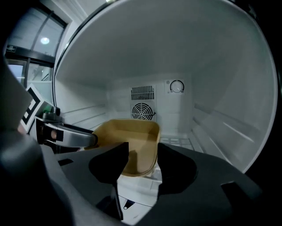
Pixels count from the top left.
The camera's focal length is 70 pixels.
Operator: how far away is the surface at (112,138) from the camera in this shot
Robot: It's roughly 15.0 cm from the lens.
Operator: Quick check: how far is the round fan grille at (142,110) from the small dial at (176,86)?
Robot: ~14.4 cm
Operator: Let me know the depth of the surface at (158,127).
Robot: It's roughly 12.8 cm from the lens.
